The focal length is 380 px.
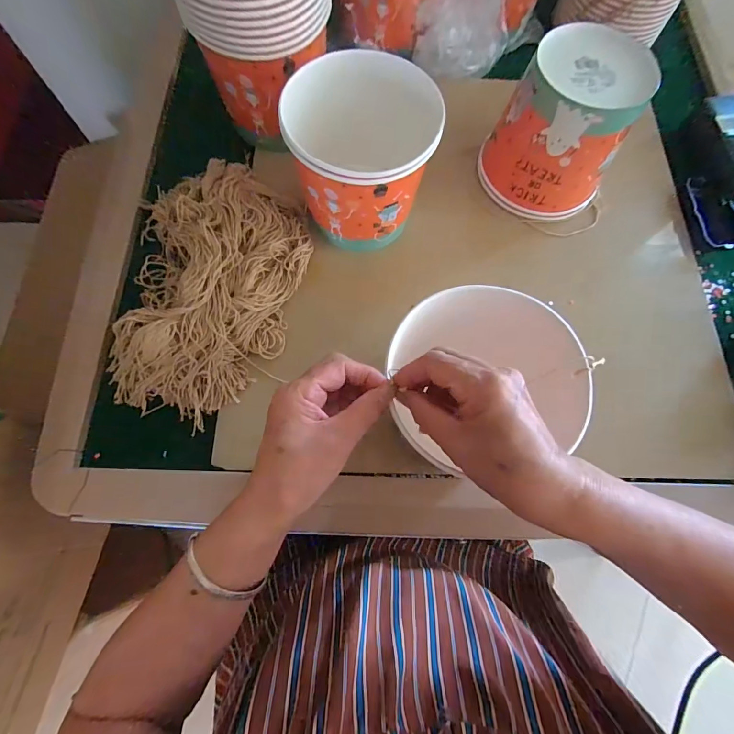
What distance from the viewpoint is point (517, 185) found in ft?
1.569

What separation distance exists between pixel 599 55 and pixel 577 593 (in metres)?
1.024

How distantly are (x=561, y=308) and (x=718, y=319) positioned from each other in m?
0.210

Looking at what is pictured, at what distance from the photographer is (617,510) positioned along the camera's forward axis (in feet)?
0.711

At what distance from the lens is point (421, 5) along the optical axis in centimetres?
51.9

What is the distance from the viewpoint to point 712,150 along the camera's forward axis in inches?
20.58

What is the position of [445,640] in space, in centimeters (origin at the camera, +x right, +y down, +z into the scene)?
(6.5, 22.5, 31.1)

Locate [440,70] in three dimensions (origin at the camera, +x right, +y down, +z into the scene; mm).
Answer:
(111, -451, 574)

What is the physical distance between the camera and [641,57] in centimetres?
41.4

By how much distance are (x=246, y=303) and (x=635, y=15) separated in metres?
0.713

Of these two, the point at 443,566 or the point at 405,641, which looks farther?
the point at 443,566

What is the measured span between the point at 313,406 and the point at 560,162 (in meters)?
0.409

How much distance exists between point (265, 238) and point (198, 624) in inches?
15.02

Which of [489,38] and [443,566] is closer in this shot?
[443,566]

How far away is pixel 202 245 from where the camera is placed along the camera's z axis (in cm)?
42.2

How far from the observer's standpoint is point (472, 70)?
1.860 feet

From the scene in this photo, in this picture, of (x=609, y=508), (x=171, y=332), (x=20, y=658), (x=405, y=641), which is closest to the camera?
(x=609, y=508)

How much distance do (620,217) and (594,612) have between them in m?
0.846

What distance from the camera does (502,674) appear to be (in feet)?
0.901

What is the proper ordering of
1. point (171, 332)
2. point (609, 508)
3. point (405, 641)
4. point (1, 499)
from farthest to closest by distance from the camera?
point (1, 499)
point (171, 332)
point (405, 641)
point (609, 508)

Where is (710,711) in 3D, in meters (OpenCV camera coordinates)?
(0.320, 0.321, 0.353)

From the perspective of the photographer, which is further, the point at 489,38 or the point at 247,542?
the point at 489,38

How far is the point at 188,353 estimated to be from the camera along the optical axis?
1.310 feet
